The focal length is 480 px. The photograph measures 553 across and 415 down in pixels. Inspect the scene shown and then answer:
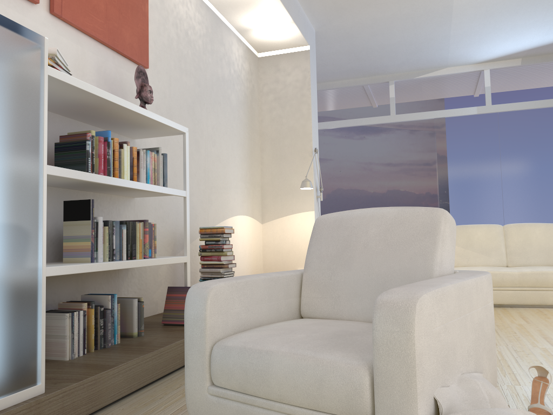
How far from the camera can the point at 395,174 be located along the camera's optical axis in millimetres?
14261

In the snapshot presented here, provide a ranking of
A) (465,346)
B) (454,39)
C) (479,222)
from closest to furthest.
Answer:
(465,346) → (454,39) → (479,222)

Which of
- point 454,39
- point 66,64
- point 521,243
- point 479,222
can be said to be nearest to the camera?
point 66,64

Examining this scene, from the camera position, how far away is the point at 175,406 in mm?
2133

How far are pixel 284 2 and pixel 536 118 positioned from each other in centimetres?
485

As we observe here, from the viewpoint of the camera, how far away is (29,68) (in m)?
1.83

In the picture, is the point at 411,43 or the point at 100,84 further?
the point at 411,43

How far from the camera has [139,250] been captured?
117 inches

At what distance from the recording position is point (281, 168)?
622cm

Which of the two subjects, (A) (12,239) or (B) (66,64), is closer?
(A) (12,239)

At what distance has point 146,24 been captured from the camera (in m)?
3.78

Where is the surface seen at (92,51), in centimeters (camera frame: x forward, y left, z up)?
(322, 124, 105)

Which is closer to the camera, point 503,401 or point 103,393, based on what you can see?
point 503,401

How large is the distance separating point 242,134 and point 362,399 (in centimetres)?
467

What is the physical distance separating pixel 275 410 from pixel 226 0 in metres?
4.49

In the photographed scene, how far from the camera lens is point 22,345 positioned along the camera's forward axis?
175cm

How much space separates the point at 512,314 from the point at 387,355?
3670 mm

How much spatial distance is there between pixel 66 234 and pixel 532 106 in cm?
752

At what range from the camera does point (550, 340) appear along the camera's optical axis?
10.7 ft

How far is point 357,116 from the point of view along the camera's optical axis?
47.3ft

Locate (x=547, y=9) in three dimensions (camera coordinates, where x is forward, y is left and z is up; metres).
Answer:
(6.11, -3.46, 2.52)

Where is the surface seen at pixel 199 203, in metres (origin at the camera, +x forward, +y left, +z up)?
(4.60, 0.74, 0.04)

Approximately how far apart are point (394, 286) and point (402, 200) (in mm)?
12841
